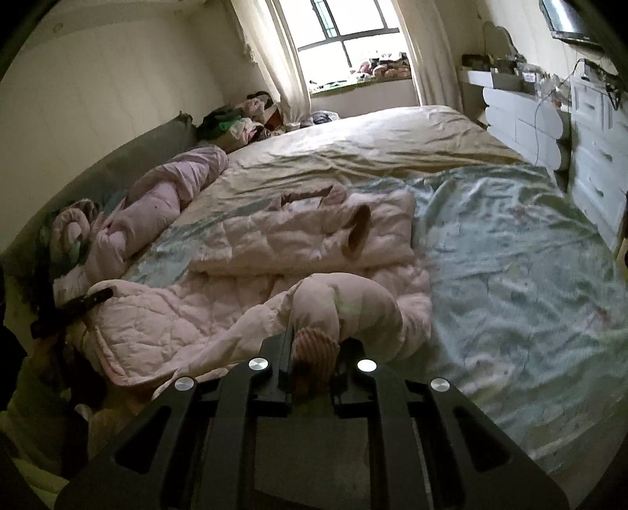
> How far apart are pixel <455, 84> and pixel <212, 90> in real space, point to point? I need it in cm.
approx. 290 centimetres
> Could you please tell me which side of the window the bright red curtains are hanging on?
The curtains are actually a pale cream colour rather than bright red, and they hang on both sides of the window.
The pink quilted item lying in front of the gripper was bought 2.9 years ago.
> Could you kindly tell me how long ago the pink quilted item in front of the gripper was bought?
It was bought 2.9 years ago.
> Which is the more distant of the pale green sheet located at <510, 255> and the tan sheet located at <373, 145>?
the tan sheet
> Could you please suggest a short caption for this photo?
Gripper over a quilted jacket
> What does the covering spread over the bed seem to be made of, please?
It seems to be made of fabric.
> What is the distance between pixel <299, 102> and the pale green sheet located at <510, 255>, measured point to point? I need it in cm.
approx. 266 centimetres
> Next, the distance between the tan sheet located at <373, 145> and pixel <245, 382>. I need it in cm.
approx. 99 centimetres
